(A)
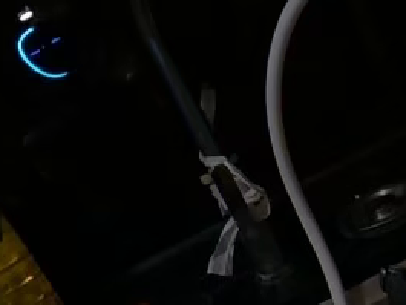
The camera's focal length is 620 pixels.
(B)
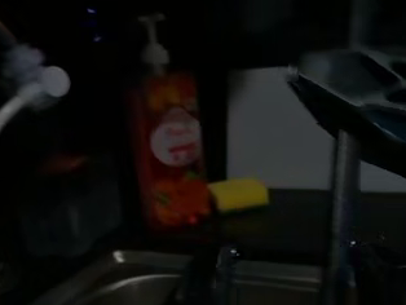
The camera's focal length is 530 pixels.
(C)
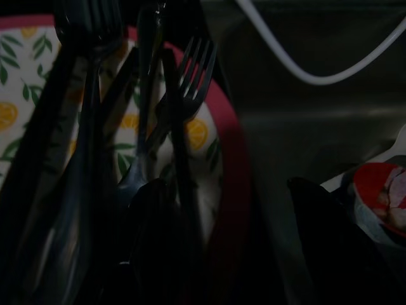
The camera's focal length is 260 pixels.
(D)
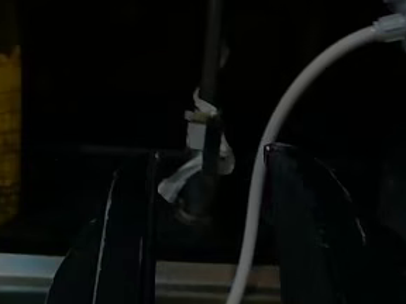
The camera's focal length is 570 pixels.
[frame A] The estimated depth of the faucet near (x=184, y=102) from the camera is 0.465 m.
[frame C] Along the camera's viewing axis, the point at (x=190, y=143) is 0.127 m out.
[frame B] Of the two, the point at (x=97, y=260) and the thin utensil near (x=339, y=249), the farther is the point at (x=97, y=260).
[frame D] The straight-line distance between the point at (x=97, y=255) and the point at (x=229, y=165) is 0.394 m.
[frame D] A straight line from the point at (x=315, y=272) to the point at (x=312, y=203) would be 0.013 m long.
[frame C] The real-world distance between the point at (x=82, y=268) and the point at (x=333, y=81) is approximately 0.357 m.
